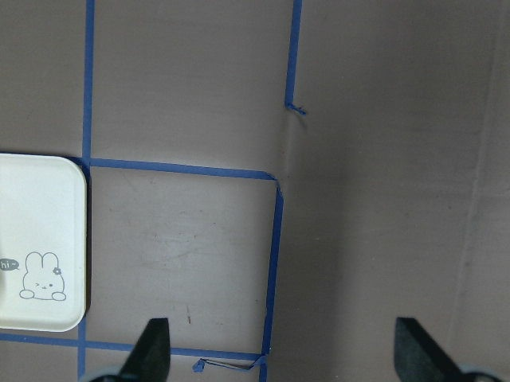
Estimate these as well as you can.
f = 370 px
Along where the gripper points, the separation between its tips and the small rabbit drawing is 12 inches.
Horizontally, the small rabbit drawing is offset from the gripper to the left.
